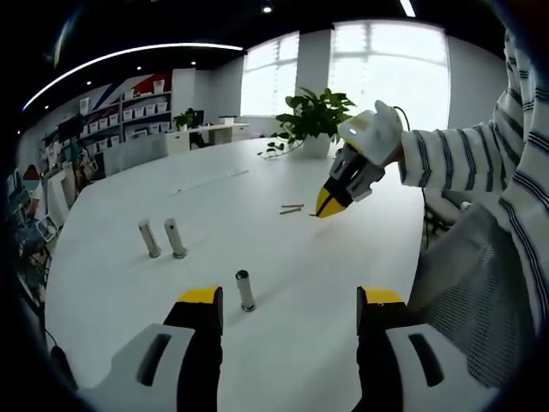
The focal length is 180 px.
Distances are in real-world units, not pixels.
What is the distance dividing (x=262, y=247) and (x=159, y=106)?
5.153 meters

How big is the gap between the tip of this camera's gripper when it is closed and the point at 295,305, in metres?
0.107

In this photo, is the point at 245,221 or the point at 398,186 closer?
the point at 245,221

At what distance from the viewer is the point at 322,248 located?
0.300 meters

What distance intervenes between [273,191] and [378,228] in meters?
0.283

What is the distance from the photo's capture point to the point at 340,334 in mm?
167

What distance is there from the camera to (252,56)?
9.779 ft

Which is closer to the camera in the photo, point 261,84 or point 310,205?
point 310,205

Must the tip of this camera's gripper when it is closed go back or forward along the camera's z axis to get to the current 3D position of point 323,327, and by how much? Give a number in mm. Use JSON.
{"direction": "forward", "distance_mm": 61}

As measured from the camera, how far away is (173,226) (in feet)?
0.752

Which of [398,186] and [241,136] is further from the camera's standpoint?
[241,136]

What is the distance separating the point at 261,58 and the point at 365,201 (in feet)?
13.379

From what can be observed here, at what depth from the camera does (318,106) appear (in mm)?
781

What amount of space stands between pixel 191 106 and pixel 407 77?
5.018 meters

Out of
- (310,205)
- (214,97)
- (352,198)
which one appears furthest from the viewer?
(214,97)

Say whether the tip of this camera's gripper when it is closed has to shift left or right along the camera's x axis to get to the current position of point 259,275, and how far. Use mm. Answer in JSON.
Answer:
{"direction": "left", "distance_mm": 42}

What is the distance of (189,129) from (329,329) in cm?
357.0

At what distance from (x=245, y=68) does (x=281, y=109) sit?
169.5 cm

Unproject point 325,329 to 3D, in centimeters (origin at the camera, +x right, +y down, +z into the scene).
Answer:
(4.5, 13.8, 17.4)

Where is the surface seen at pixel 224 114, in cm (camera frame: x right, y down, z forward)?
(-167.2, -254.6, 417.6)

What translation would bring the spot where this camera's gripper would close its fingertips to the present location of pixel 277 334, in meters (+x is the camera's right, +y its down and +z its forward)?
(-0.014, 0.080, 0.052)

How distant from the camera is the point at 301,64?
2296mm

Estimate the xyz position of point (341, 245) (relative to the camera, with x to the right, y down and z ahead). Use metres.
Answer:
(0.098, 0.064, 0.308)

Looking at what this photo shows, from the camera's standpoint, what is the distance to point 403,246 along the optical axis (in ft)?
1.006

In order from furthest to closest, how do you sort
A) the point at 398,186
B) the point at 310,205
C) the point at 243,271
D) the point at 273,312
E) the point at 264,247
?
the point at 398,186
the point at 310,205
the point at 264,247
the point at 273,312
the point at 243,271

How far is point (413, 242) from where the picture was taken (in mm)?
318

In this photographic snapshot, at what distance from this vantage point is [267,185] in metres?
0.519
